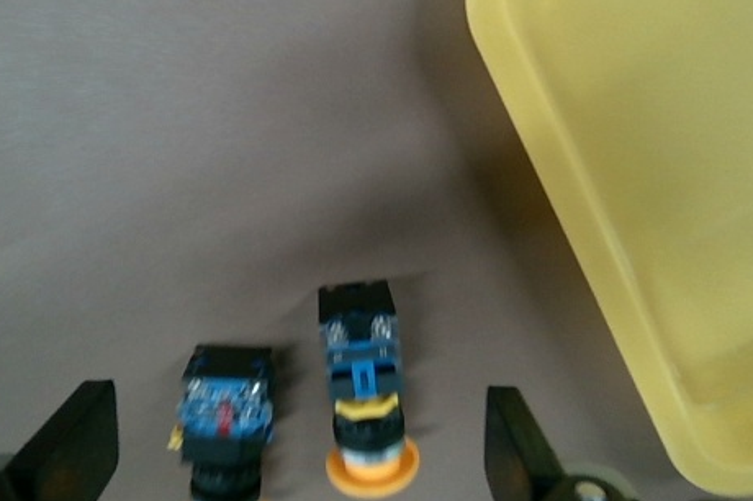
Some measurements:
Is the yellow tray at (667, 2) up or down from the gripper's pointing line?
Up
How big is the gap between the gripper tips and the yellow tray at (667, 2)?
Approx. 20 cm
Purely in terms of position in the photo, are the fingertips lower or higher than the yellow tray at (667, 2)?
Lower
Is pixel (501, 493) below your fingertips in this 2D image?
Yes
